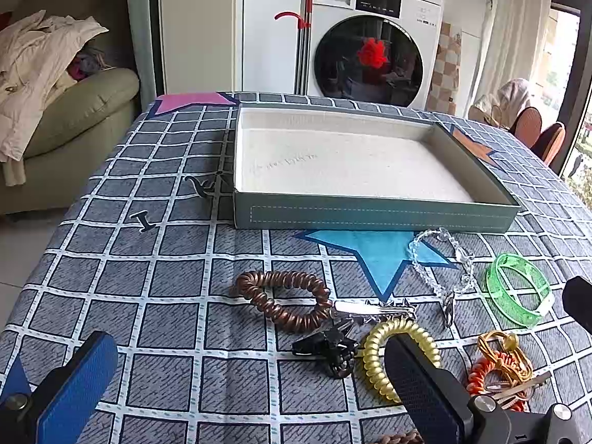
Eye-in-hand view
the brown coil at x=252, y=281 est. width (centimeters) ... 4.8
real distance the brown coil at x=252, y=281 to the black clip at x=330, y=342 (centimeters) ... 6.3
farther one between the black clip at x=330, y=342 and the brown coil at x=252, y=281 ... brown coil
